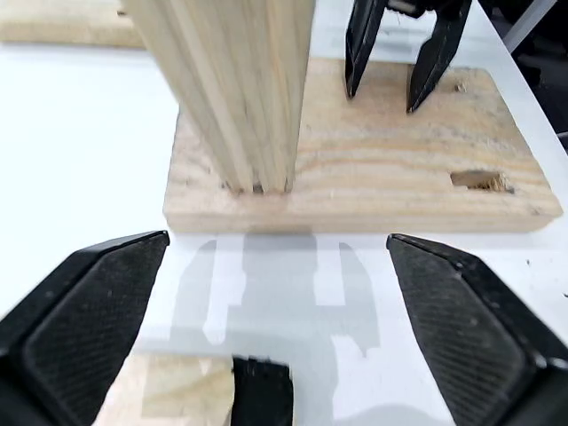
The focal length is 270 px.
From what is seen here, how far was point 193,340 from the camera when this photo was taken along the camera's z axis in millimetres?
135

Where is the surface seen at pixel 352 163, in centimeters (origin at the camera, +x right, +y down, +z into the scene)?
(4.1, -3.9, 16.4)

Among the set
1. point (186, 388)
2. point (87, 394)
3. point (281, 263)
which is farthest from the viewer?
point (281, 263)

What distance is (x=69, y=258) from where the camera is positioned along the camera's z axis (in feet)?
0.213

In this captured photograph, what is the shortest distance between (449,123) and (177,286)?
0.204 meters

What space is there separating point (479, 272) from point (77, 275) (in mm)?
92

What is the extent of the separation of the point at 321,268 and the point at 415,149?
0.321 feet

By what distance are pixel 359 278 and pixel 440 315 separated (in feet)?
0.294

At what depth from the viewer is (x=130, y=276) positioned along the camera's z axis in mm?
77

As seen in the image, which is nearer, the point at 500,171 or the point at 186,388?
the point at 186,388

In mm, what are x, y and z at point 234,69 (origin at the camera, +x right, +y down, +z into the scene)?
(-15, -46, 78)

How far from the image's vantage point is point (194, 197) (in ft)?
0.479

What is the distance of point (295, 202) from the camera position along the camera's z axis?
0.150m

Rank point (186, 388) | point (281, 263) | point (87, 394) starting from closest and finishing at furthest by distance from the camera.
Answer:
point (87, 394), point (186, 388), point (281, 263)

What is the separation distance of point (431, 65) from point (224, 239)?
173 millimetres

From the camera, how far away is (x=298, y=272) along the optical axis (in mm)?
156

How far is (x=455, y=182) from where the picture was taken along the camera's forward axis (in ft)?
0.552

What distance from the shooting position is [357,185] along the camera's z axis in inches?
6.19

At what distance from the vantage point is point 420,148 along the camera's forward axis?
173 mm

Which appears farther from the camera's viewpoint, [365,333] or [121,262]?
[365,333]

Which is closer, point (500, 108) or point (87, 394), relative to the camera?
point (87, 394)

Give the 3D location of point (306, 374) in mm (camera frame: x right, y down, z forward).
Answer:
(10, 73, 133)

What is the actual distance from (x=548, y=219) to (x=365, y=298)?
4.90 inches
